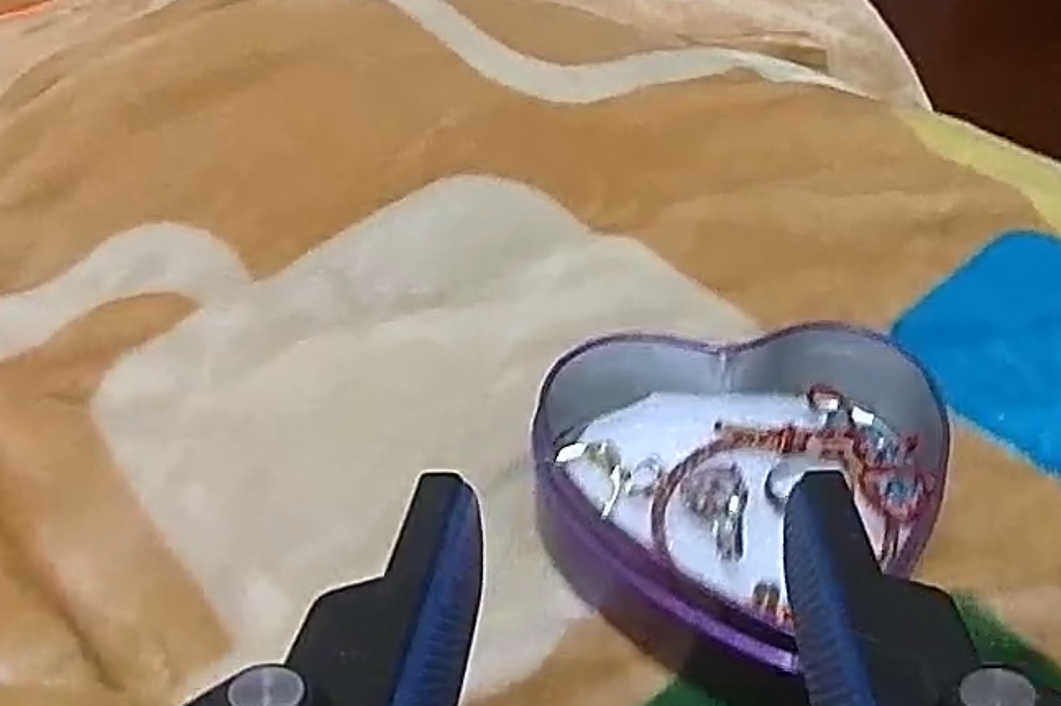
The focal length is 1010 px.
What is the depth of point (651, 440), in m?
0.246
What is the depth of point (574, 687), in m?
0.210
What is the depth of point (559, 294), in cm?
30.0
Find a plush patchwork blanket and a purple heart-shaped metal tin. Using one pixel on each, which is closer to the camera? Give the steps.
Plush patchwork blanket: at (110, 210), depth ~ 28.0 cm
Purple heart-shaped metal tin: at (636, 588), depth ~ 20.6 cm
Compare the depths: 20.6 < 28.0
Closer: purple heart-shaped metal tin
